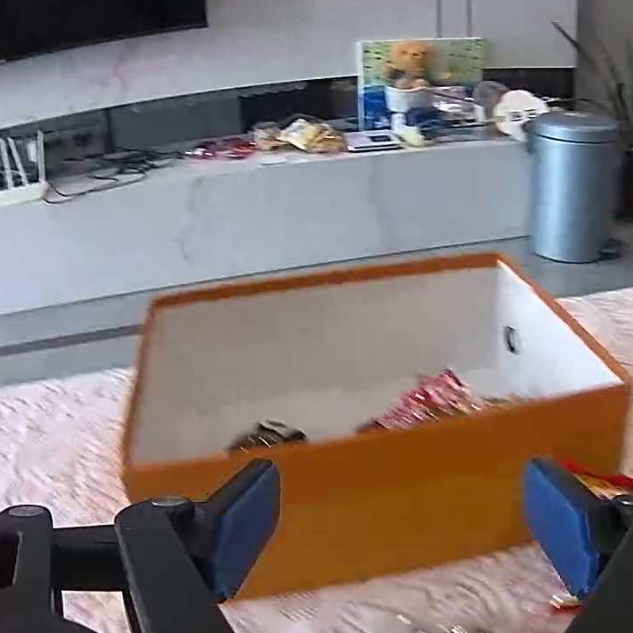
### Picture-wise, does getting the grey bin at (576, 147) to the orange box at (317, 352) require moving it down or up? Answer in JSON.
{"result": "down"}

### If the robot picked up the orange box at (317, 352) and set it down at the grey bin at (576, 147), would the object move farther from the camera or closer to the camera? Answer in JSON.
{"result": "farther"}

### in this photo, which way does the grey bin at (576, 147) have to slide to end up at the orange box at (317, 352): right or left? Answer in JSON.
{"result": "left"}

